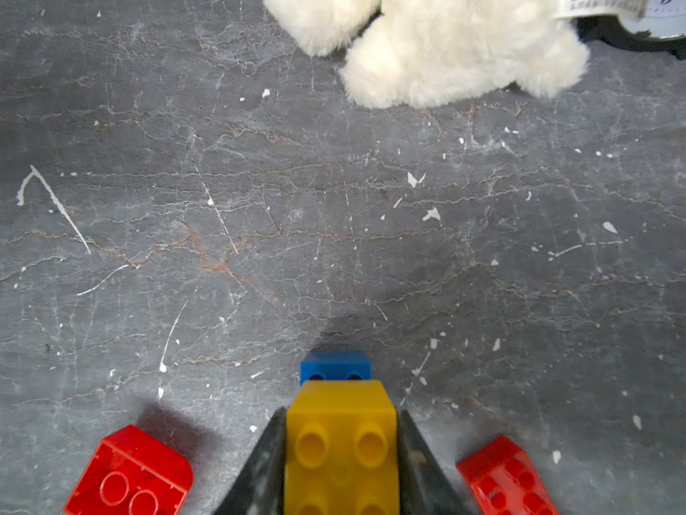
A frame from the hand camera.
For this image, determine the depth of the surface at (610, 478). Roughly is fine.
~15 cm
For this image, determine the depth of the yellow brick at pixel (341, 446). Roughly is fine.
~8 cm
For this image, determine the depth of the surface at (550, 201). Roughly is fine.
~18 cm
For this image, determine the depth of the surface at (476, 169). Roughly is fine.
~18 cm
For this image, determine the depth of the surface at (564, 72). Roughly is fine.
~15 cm
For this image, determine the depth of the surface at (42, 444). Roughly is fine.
~16 cm
